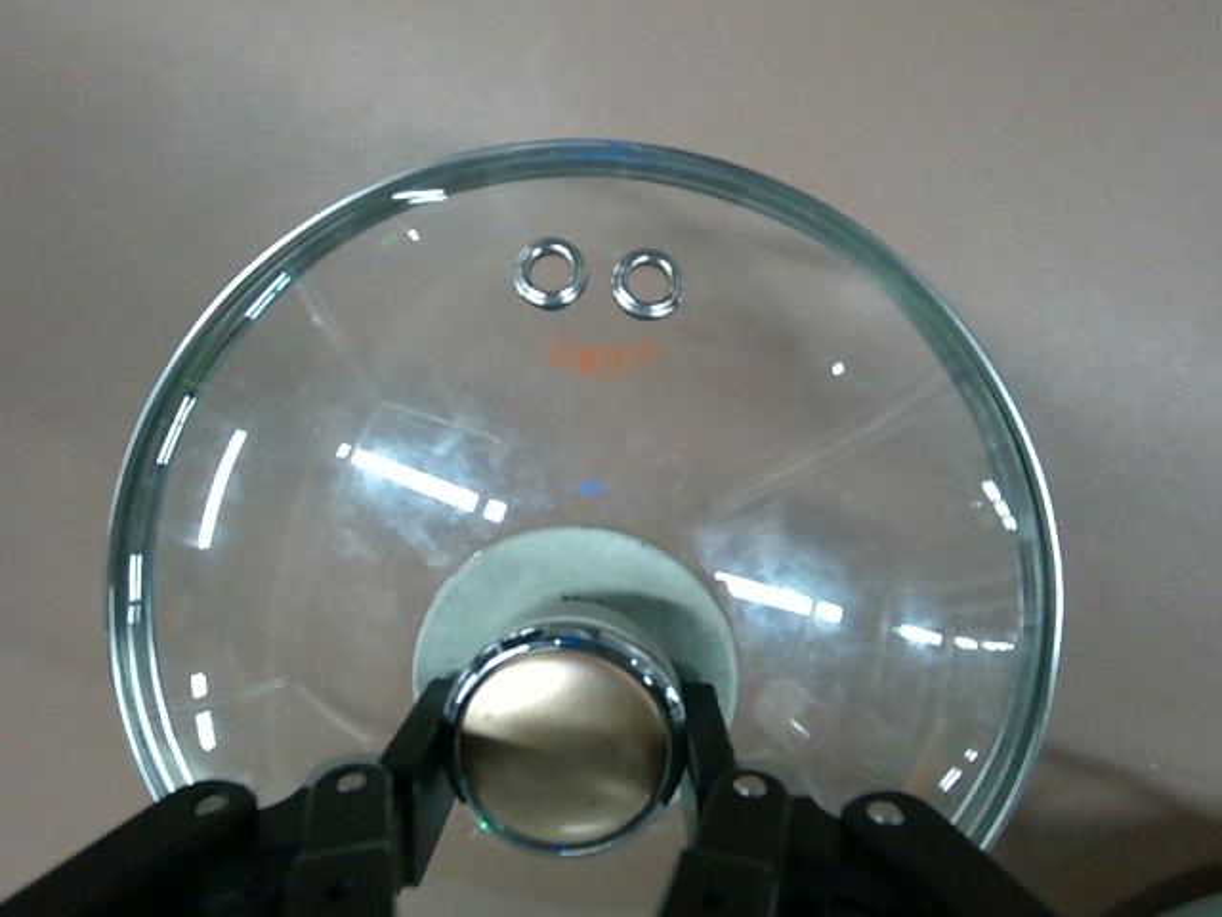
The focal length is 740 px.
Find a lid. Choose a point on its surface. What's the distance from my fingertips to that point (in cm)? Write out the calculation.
Where the fingertips would meet: at (570, 746), depth ≈ 16.4 cm
Lid: at (396, 386), depth ≈ 20.6 cm
Forward = object depth - fingertip depth = 20.6 - 16.4 = 4.2 cm
Right of the fingertips ≈ -5.1 cm
Down from the fingertips ≈ -8.4 cm
Straight-line distance = sqrt(forward^2 + right^2 + down^2) = sqrt(4.2^2 + (-5.1)^2 + (-8.4)^2) = 10.7 cm
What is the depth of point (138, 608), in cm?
18.3
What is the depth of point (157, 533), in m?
0.185
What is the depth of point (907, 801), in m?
0.110
